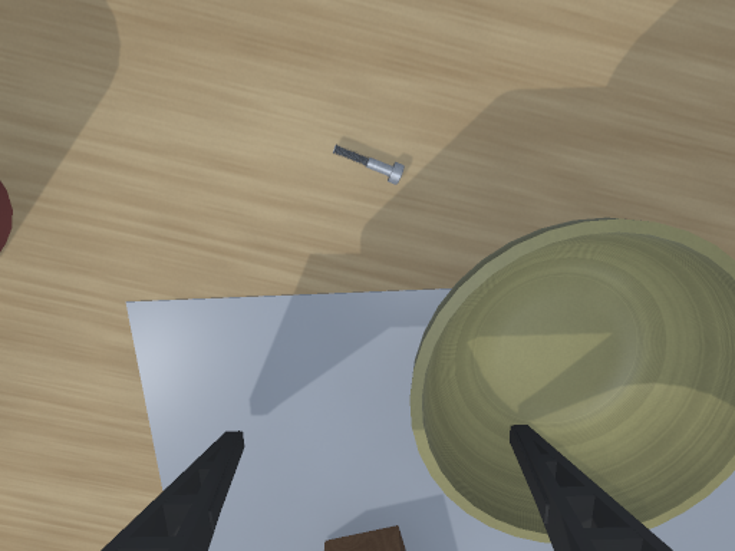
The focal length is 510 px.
Distance the end effector must still advance to draw level with the point at <22, 475>? A rough figure will do. -> ~1 cm
How much should the hand move in the plane at right angles to the fingers to point right at the bowl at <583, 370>? A rough figure will do. -> 6 cm to the right and 2 cm up
Between the bolt and the point at <108, 10>, which sits closer to the tool tip? -> The bolt
how do i move the hand so it points straight at the point at <22, 475>, left/right and up/down
A rough figure will do. -> 12 cm to the left and 2 cm down
